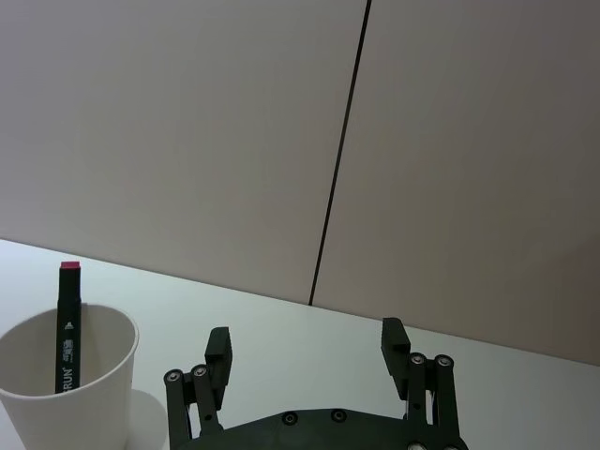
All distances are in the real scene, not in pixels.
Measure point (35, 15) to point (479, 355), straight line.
0.654 metres
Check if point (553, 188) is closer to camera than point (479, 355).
Yep
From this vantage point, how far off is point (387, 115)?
0.382 metres
